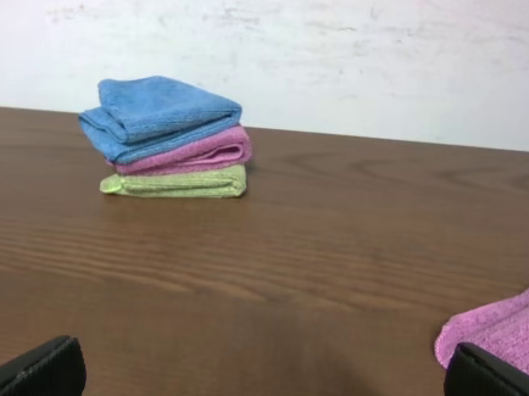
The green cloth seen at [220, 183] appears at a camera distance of 432 millimetres.
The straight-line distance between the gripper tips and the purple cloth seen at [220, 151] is 375 millimetres.
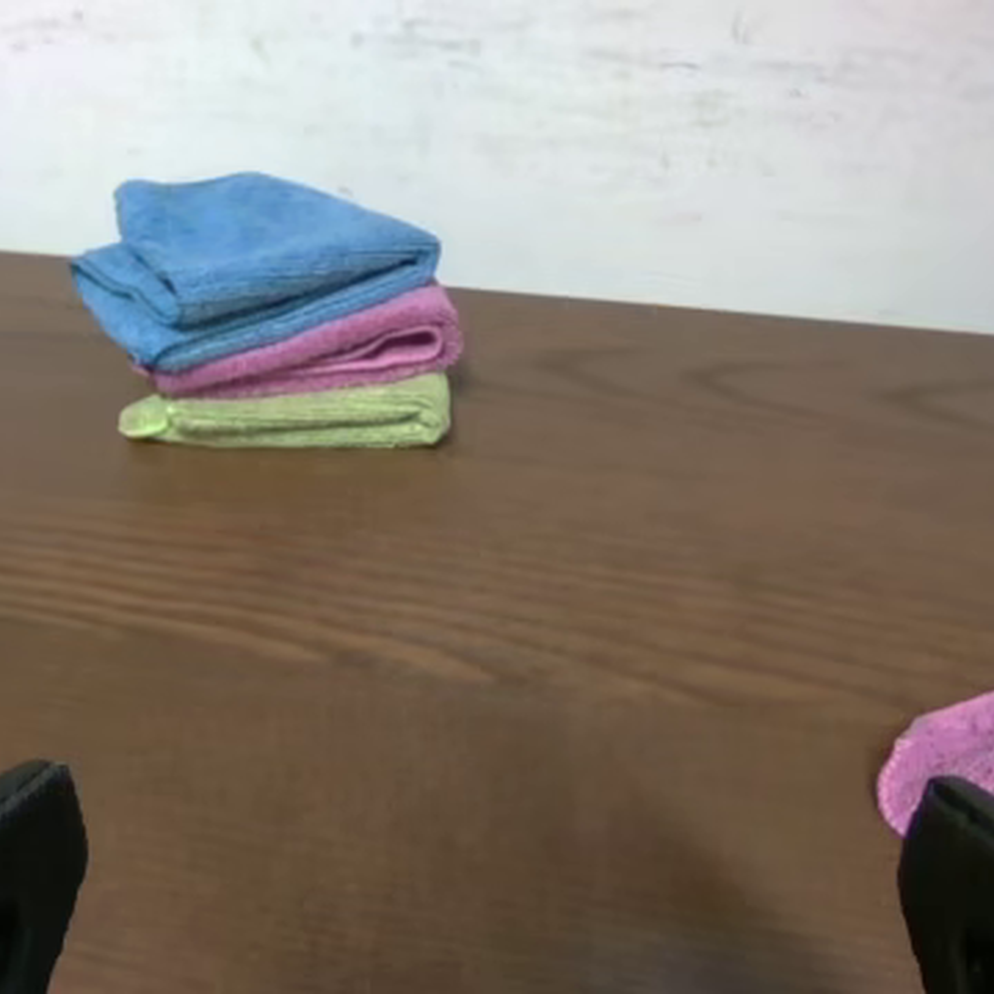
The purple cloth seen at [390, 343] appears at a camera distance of 448 millimetres.
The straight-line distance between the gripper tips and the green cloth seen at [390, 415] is 348 millimetres.
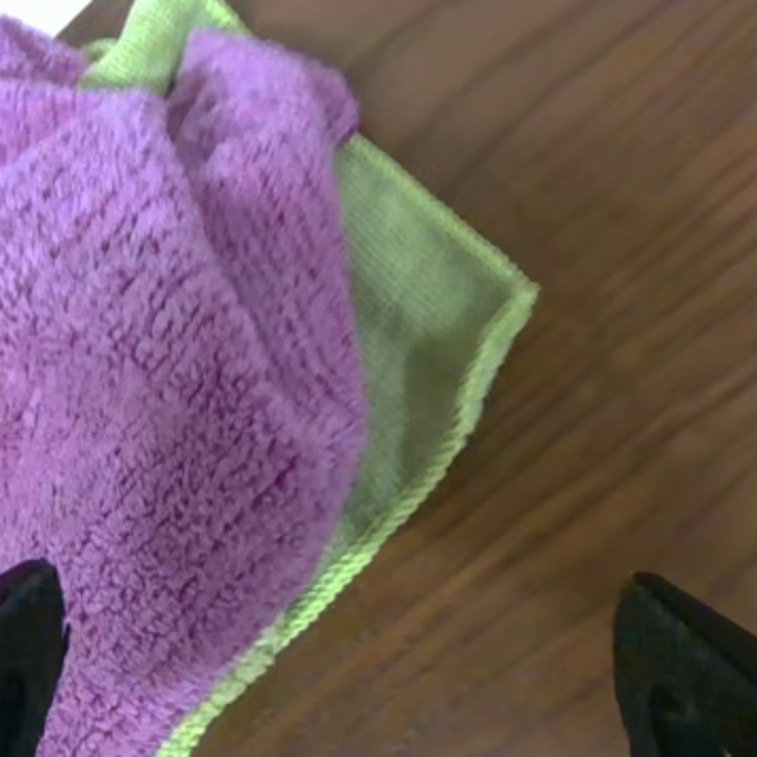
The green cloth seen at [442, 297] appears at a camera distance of 153 millimetres.
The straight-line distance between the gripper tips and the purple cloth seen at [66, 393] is 66 millimetres.
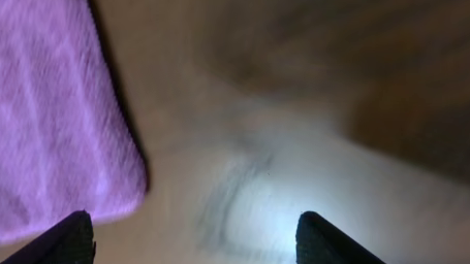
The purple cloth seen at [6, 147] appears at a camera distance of 211 millimetres.
